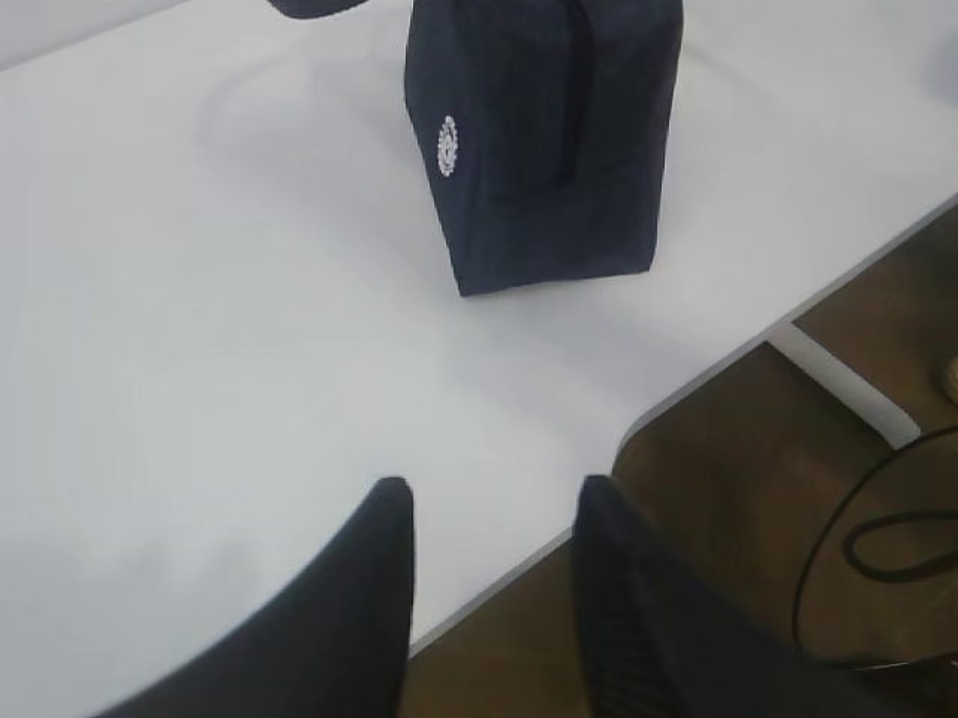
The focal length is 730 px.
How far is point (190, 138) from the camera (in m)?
0.560
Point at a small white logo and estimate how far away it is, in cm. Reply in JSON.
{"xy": [446, 153], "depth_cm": 41.5}
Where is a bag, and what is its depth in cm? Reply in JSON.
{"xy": [541, 97], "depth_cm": 34.5}
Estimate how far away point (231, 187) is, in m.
0.522
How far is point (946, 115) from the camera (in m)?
0.545
